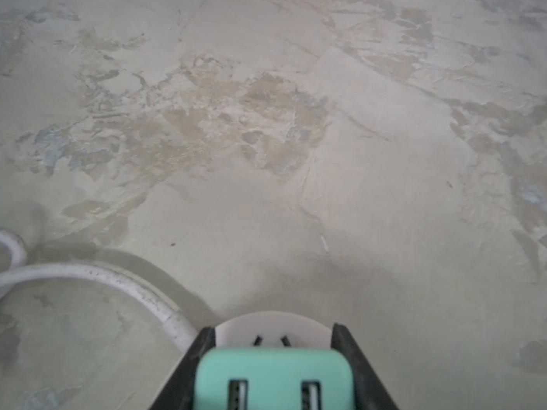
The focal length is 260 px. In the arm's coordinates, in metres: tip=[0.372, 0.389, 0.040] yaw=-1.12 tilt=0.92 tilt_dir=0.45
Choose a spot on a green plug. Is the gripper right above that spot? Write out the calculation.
Green plug: at (272, 391)
Where the gripper would land: (269, 348)
Offset right in the image: about 0.001 m
Offset up in the image: about -0.008 m
Image right, in the arm's axes = (cos(yaw), sin(yaw)) = (cos(-1.12), sin(-1.12)) = (0.436, -0.900)
Image up, in the arm's axes = (-sin(yaw), cos(yaw)) = (0.900, 0.436)
Move = offset right * image right + offset up * image up = 0.001 * (0.436, -0.900) + (-0.008) * (0.900, 0.436) = (-0.007, -0.004) m
New position = tip + move = (0.372, 0.389) + (-0.007, -0.004) = (0.365, 0.385) m
Length of the move = sqrt((-0.007)^2 + (-0.004)^2) = 0.008 m
Lined up (within 0.02 m)? 0.008 < 0.02, so yes
